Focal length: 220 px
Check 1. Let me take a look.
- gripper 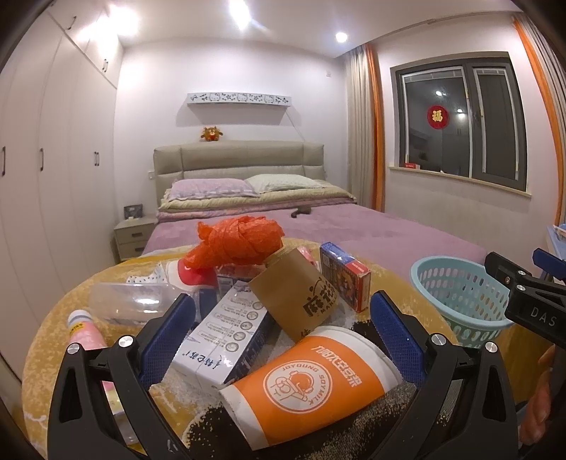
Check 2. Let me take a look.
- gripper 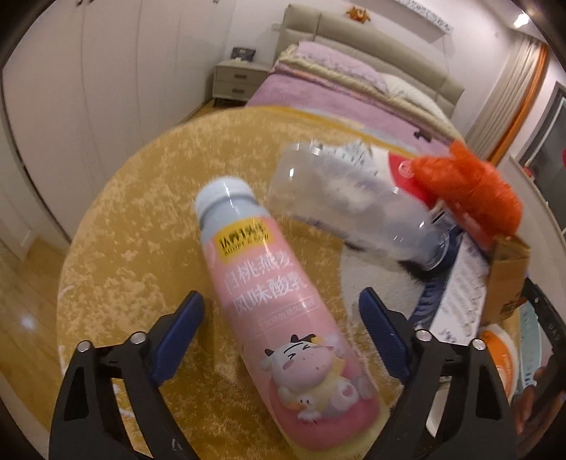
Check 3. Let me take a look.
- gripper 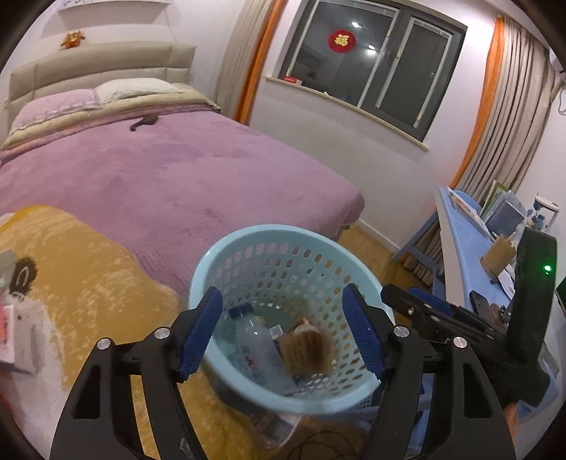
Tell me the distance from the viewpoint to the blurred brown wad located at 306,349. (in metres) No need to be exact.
0.32 meters
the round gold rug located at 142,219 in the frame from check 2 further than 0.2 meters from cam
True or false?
false
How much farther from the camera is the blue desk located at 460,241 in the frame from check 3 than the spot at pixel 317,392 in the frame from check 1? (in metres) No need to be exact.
0.46 meters
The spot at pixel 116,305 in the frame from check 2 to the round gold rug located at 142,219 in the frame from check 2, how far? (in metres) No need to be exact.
0.07 meters
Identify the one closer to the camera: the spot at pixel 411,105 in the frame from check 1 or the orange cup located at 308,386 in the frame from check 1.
the orange cup located at 308,386 in the frame from check 1
